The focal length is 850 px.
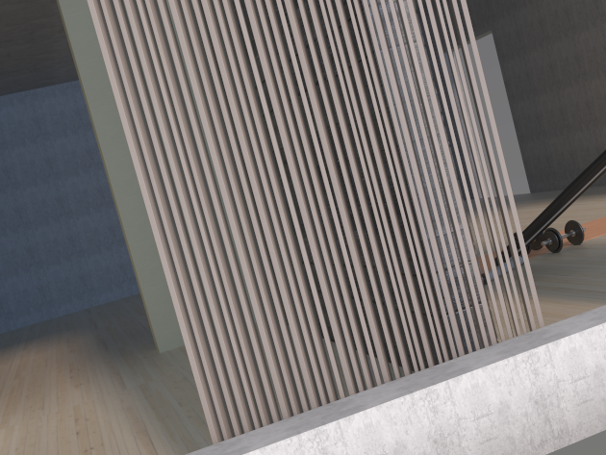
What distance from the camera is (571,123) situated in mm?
9252

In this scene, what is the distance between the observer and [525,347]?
8.09 feet

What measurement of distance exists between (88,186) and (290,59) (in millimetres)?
7318

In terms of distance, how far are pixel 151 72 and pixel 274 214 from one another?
1.69ft

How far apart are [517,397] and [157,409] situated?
7.35 feet

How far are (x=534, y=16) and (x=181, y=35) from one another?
7.82 m

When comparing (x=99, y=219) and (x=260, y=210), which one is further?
(x=99, y=219)

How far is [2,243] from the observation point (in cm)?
1058

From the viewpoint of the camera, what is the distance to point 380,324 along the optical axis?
3.81 meters

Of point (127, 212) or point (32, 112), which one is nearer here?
point (127, 212)

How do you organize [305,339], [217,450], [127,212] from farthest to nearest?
[127,212]
[305,339]
[217,450]

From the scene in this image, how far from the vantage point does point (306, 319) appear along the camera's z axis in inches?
98.3

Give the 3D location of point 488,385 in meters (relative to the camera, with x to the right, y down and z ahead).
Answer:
(0.53, 0.45, 2.39)

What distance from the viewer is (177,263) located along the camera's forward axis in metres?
2.36

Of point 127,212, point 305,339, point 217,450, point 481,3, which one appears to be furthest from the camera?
point 481,3

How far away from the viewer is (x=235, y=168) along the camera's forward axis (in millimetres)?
2450

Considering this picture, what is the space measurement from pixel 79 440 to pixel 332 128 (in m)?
2.25

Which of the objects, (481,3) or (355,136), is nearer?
(355,136)

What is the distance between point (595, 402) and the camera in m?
2.49

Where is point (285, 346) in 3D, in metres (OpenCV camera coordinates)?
(-0.05, 0.35, 2.49)

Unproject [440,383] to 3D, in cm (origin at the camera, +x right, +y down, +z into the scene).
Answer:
(38, 43, 235)

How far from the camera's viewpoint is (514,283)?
265 centimetres

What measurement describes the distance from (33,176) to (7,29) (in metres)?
3.42
